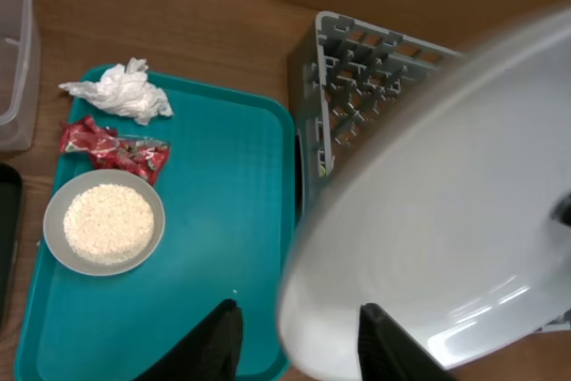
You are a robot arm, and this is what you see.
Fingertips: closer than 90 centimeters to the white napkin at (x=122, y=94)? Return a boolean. true
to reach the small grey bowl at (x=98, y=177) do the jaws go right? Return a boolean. false
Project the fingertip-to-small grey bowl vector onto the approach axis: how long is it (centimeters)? 30.1
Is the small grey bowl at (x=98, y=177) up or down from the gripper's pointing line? down
